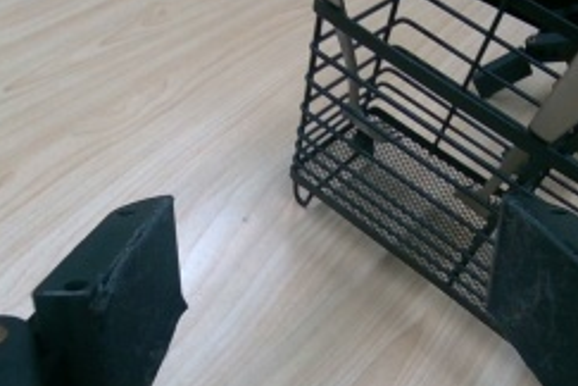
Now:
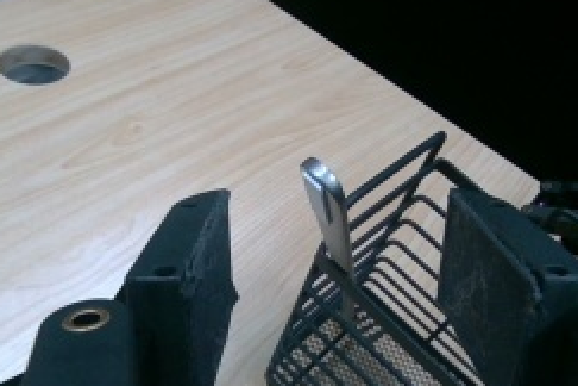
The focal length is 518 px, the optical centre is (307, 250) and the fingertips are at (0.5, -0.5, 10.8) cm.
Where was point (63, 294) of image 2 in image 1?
[112, 137]
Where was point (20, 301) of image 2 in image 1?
[77, 143]
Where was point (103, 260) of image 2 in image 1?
[144, 111]
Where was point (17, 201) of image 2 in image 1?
[66, 71]
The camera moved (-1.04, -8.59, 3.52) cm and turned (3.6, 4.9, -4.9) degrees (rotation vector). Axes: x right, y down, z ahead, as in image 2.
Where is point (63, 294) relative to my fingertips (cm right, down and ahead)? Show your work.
Same point in image 1: (112, 137)
Lens distortion: small
With the camera's turn undone = (112, 137) rotated by (-3.6, -4.9, 4.9) degrees = (72, 149)
Disparity in y = 149 - 294 = -145 px
Pixels from centre = 149 - 250 = -101 px
Depth = (focal length * move down - pixels from centre * move ahead) / disparity = (518 * (-8.59) - (-101) * 3.52) / (-145) = (-4449.62 - (-355.52)) / (-145) = -4094.1 / (-145) = 28.2 cm
Right of the camera = (x - centre x) * depth / focal length = (63 - 307) * 28.2 / 518 = -13.3 cm
Down from the camera = (y - centre y) * depth / focal length = (294 - 250) * 28.2 / 518 = 2.4 cm
From the fingertips = (right, down, depth) - fingertips = (-13.3, 2.4, 28.2) - (0.5, -0.5, 10.8) = (-13.8, 2.9, 17.4) cm
Between the fingers? no
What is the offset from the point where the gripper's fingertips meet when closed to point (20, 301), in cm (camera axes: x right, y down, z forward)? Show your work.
Same point in image 1: (77, 143)
Lens distortion: small
With the camera's turn undone = (77, 143) rotated by (-3.6, -4.9, 4.9) degrees = (34, 151)
Disparity in y = 151 - 301 = -150 px
Pixels from centre = 151 - 250 = -99 px
Depth = (focal length * move down - pixels from centre * move ahead) / disparity = (518 * (-8.59) - (-99) * 3.52) / (-150) = (-4449.62 - (-348.48)) / (-150) = -4101.14 / (-150) = 27.3 cm
Right of the camera = (x - centre x) * depth / focal length = (20 - 307) * 27.3 / 518 = -15.1 cm
Down from the camera = (y - centre y) * depth / focal length = (301 - 250) * 27.3 / 518 = 2.7 cm
From the fingertips = (right, down, depth) - fingertips = (-15.1, 2.7, 27.3) - (0.5, -0.5, 10.8) = (-15.6, 3.2, 16.5) cm
Between the fingers? no
